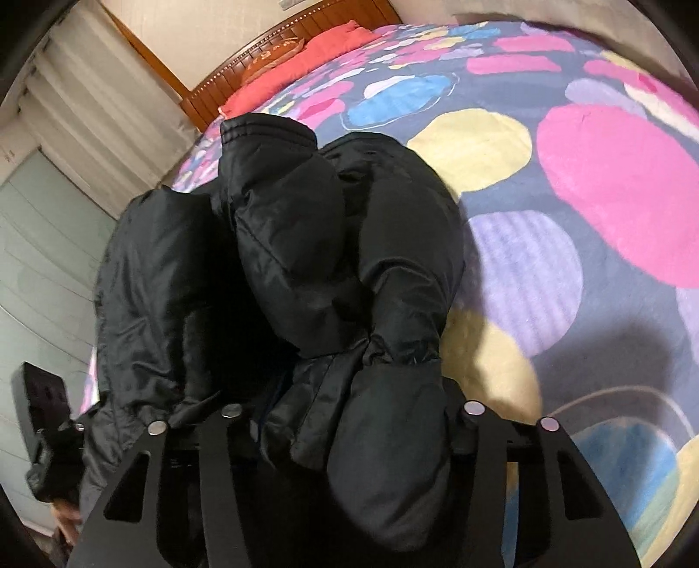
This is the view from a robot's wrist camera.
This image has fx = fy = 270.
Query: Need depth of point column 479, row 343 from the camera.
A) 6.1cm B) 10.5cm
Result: B
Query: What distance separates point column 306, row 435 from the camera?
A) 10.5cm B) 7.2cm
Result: B
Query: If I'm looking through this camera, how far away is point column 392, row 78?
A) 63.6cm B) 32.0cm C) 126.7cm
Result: B
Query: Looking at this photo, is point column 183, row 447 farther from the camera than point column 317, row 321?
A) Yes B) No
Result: B
